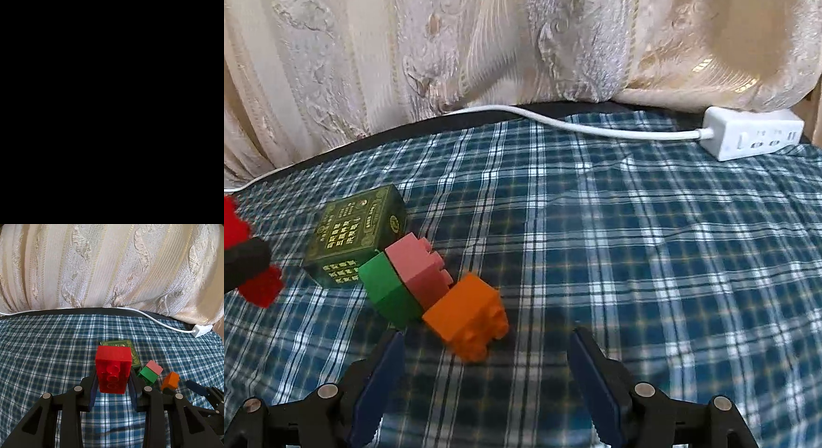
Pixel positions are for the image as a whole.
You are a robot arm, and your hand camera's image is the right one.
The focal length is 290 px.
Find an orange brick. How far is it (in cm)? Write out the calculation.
Pixel: (468, 316)
Opposite edges: (445, 345), (499, 293)
Size in pixels = sqrt((499 - 445)^2 + (345 - 293)^2) = 75 px
Physical size: about 3.2 cm
Distance from the camera = focal length * physical size / size in pixels = 290 * 3.2 / 75 = 12.4 cm
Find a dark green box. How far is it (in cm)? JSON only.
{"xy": [355, 236], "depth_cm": 17.4}
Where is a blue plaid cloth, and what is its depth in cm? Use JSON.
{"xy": [674, 278], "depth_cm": 14.0}
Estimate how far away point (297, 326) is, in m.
0.176
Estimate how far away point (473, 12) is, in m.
0.212
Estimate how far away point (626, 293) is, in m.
0.143
